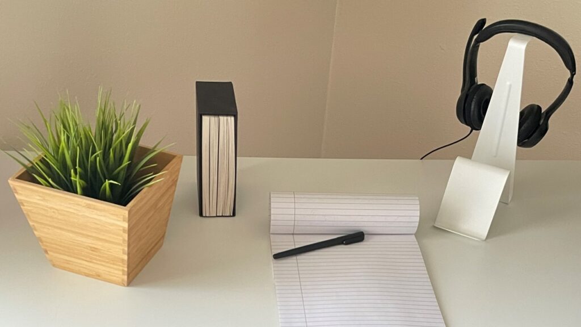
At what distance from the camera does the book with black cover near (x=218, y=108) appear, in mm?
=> ~1430 mm
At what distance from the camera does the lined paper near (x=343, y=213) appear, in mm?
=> ~1471 mm
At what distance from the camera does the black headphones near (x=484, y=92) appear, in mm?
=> ~1549 mm
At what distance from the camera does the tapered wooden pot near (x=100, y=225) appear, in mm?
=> ~1306 mm
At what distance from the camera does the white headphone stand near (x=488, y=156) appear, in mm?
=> ~1561 mm
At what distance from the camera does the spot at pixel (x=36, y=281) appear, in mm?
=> ~1356 mm
